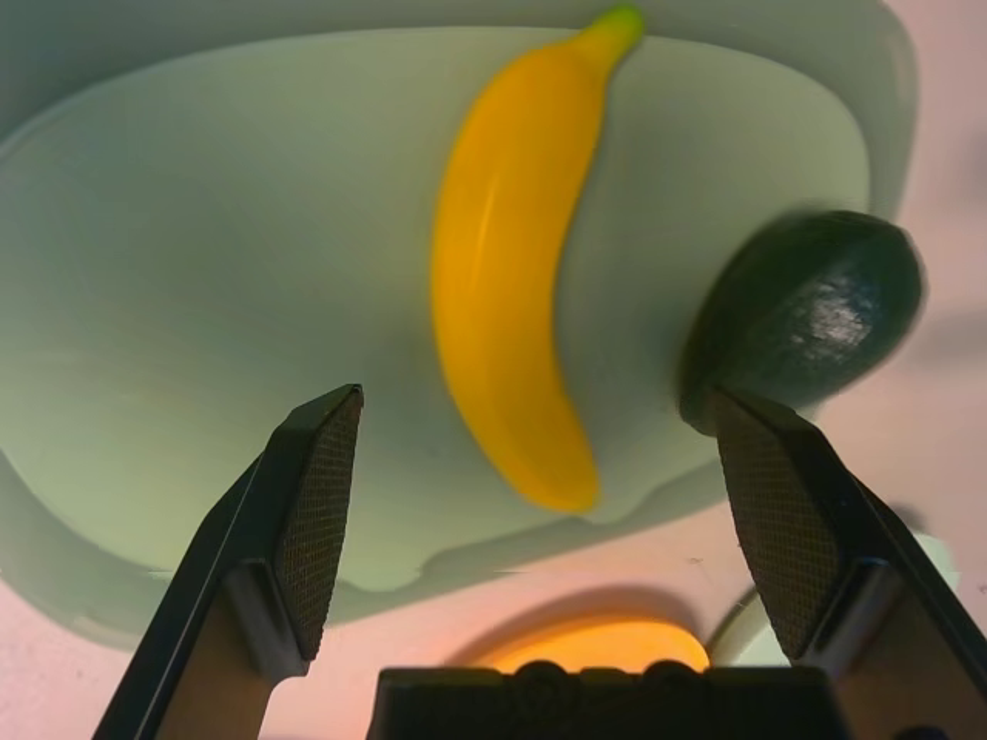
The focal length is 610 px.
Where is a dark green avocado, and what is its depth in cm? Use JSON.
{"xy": [818, 299], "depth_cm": 18.6}
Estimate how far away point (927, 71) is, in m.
0.188
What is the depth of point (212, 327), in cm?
15.6
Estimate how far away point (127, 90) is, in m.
0.127
